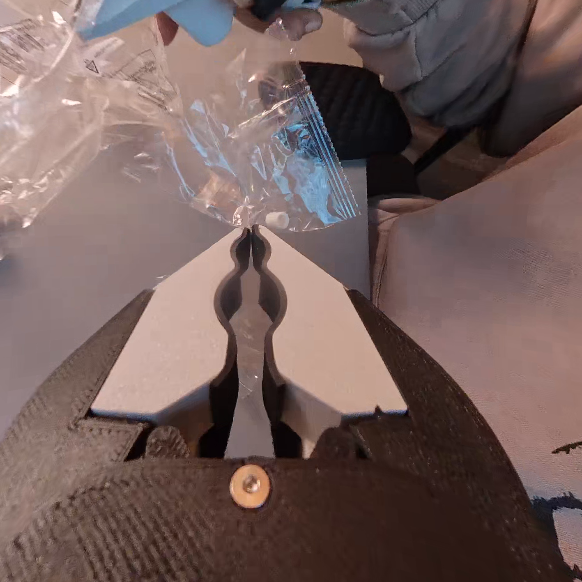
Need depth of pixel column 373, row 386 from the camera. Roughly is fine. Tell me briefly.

The camera sees pixel column 373, row 386 at a depth of 7 centimeters.

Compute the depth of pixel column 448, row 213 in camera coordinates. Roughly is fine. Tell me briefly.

Measured from the camera, pixel column 448, row 213 is 29 centimeters away.

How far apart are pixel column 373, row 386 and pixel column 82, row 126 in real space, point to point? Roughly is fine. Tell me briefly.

The real-world distance between pixel column 373, row 386 and pixel column 82, row 126 is approximately 19 centimeters.

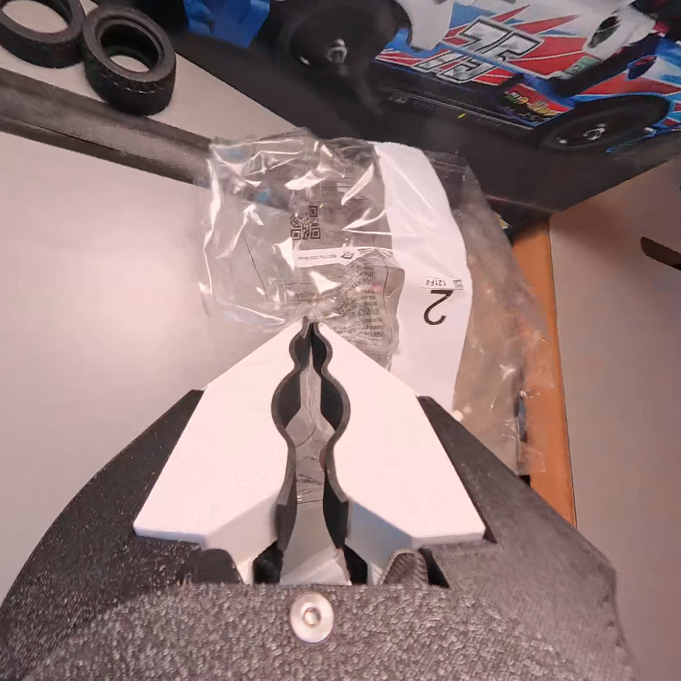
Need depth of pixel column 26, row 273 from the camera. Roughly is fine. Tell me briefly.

The camera sees pixel column 26, row 273 at a depth of 16 centimeters.

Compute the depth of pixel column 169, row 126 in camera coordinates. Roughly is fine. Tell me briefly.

Measured from the camera, pixel column 169, row 126 is 21 centimeters away.

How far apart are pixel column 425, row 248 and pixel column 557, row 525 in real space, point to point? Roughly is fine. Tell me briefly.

The real-world distance between pixel column 425, row 248 and pixel column 557, row 525 is approximately 13 centimeters.

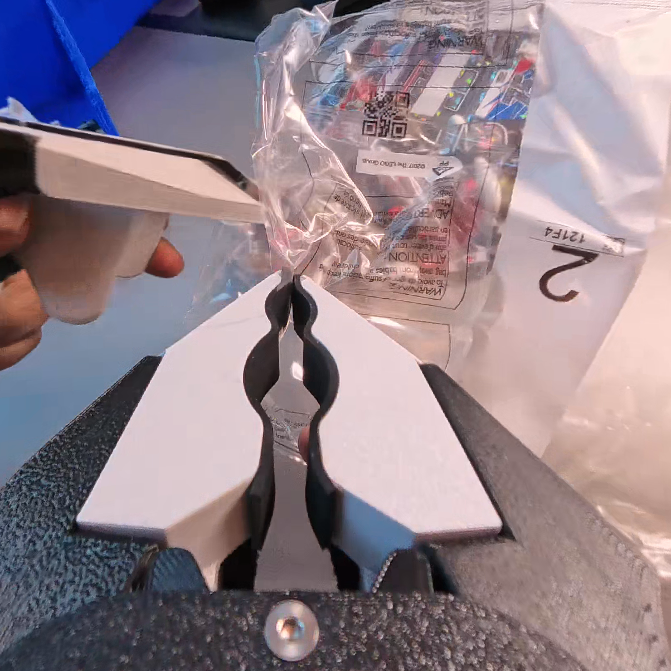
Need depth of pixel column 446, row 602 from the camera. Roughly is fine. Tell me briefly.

The camera sees pixel column 446, row 602 at a depth of 6 centimeters.

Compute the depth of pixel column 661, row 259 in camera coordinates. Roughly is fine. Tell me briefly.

Measured from the camera, pixel column 661, row 259 is 28 centimeters away.

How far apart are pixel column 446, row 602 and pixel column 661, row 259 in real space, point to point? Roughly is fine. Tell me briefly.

The real-world distance between pixel column 446, row 602 and pixel column 661, row 259 is approximately 29 centimeters.

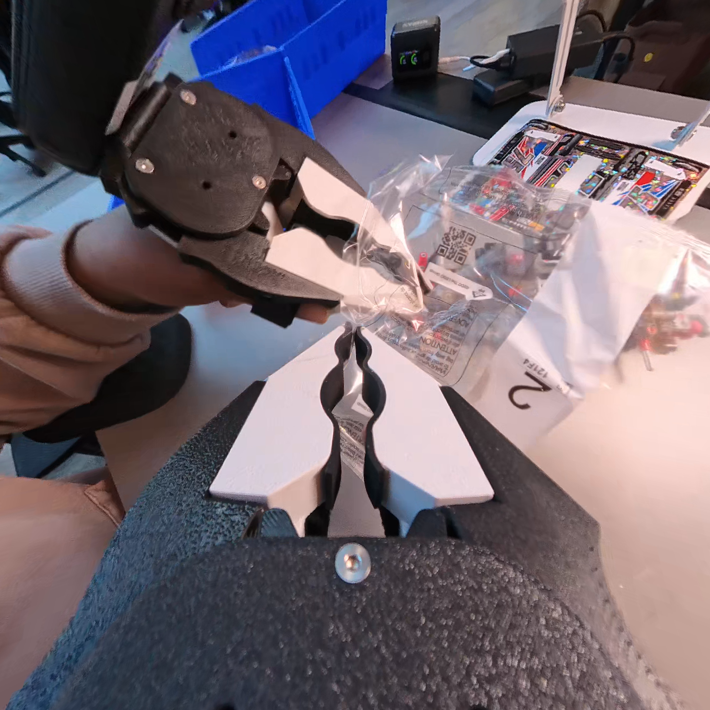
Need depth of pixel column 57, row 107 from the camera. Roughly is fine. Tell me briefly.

The camera sees pixel column 57, row 107 at a depth of 9 centimeters.

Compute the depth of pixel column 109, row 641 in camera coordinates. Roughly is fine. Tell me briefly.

Measured from the camera, pixel column 109, row 641 is 4 centimeters away.

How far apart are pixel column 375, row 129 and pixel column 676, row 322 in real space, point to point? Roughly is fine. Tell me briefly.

The real-world distance between pixel column 375, row 129 and pixel column 676, row 322 is approximately 45 centimeters.

